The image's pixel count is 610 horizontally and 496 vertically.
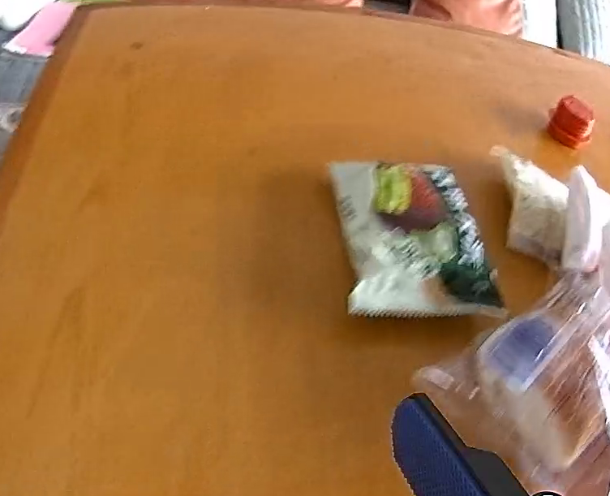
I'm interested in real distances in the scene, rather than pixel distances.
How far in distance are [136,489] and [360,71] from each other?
338mm

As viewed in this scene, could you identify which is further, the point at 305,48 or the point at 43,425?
the point at 305,48

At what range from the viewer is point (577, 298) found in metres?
0.216

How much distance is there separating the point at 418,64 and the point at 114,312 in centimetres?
33.1

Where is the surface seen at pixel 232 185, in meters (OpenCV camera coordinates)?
(-0.041, -0.036, 0.286)

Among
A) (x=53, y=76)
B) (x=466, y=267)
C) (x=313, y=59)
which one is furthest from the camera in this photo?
(x=313, y=59)

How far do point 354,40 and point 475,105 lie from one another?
0.120m

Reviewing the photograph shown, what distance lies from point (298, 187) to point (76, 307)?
0.467 feet

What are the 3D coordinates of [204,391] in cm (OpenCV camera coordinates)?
(-4.2, 6.2, 20.7)

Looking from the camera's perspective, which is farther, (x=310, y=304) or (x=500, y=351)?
(x=310, y=304)

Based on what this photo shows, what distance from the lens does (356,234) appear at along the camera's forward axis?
0.252m

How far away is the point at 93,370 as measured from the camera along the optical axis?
7.97 inches

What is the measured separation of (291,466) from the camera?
194mm

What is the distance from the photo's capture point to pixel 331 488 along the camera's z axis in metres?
0.191

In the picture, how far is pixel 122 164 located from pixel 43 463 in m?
0.180

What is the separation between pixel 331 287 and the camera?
9.95 inches

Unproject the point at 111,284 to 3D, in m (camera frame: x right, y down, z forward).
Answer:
(-0.094, 0.018, 0.232)

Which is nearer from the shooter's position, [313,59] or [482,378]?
[482,378]

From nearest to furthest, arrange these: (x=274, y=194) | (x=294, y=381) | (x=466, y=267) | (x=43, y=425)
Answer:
1. (x=43, y=425)
2. (x=294, y=381)
3. (x=466, y=267)
4. (x=274, y=194)

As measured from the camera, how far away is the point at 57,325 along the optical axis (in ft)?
0.697

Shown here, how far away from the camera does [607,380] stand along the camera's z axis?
0.192m

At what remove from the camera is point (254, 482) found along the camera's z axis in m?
0.187

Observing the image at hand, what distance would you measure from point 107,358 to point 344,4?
3.324 feet
